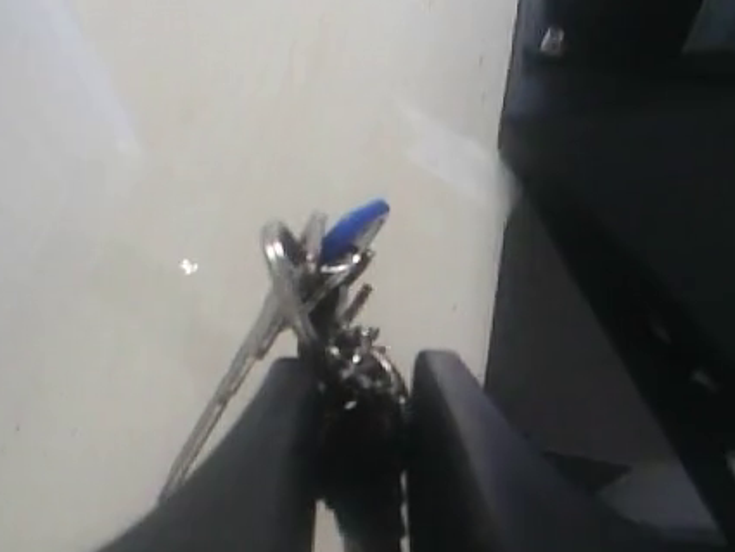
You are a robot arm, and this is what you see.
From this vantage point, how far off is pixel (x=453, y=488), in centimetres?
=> 8.2cm.
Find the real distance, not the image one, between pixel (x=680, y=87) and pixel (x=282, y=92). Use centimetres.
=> 14.4cm.
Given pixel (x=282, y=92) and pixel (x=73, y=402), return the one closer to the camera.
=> Pixel (x=73, y=402).
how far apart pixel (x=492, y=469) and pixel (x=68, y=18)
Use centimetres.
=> 32.7cm.
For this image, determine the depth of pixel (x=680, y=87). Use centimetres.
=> 29.1cm.
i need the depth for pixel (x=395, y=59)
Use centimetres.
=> 32.6cm.
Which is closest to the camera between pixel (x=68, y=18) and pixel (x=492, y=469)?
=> Pixel (x=492, y=469).
